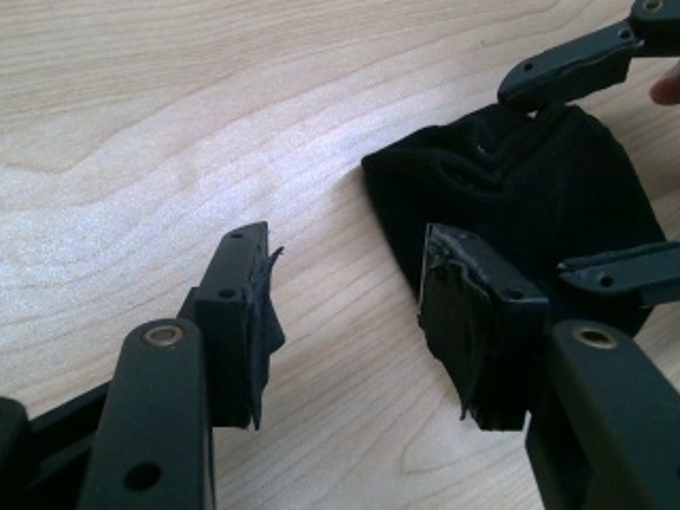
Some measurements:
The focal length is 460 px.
Operator: What's the depth of the surface at column 107, row 489 in this frame?
Robot: 1.8 inches
Operator: What is the depth value of the surface at column 678, row 364?
Robot: 7.7 inches
Operator: In the actual world, the surface at column 678, row 364 is how far from the surface at column 83, row 353?
Robot: 8.6 inches
Operator: Could you check if the surface at column 37, row 366 is closer to the camera than 2 inches? Return a boolean.
Robot: False
Operator: Between the surface at column 149, row 241 and the surface at column 400, row 392, what's closest to the camera?
Robot: The surface at column 149, row 241
